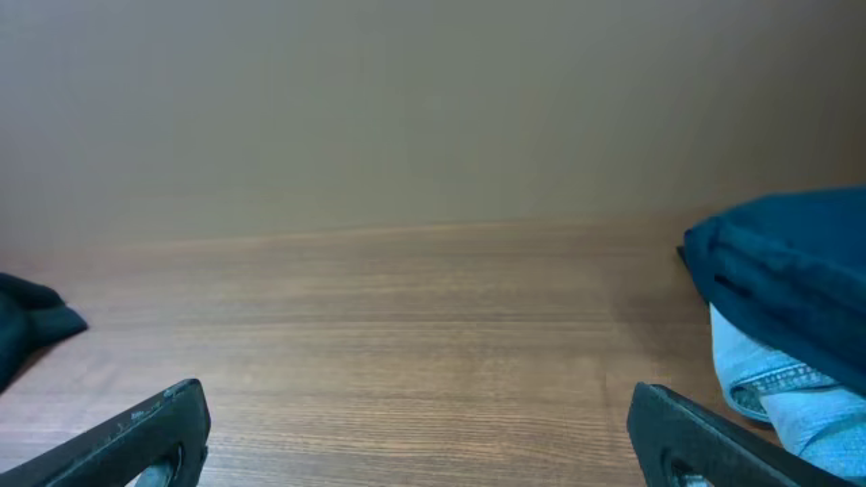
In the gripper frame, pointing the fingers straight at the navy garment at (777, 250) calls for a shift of 0.226 m right and 0.052 m down.
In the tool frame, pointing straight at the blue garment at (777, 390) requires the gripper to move down.
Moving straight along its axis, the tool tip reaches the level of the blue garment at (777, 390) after 0.128 m.
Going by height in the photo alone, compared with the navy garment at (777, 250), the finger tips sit lower.
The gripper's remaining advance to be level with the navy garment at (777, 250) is 0.185 m.
